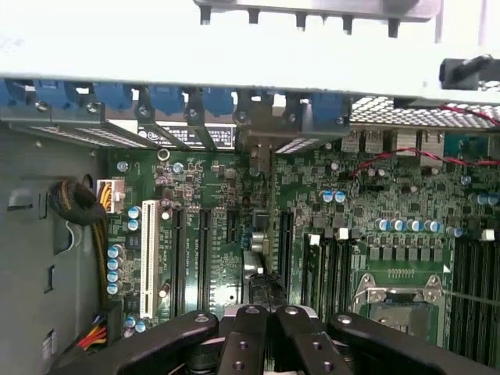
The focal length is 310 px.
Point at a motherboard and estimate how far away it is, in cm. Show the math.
Position in the image: (360, 241)
Edges: (109, 233), (454, 247)
Size in pixels = √((454 − 109)² + (247 − 233)²) = 345 px
Real size ≈ 27.4 cm
Distance from the camera = focal length × real size / size in pixels = 310 × 27.4 / 345 = 24.6 cm
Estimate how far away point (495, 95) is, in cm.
9.1
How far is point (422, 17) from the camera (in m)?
0.257
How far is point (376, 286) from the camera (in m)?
0.244
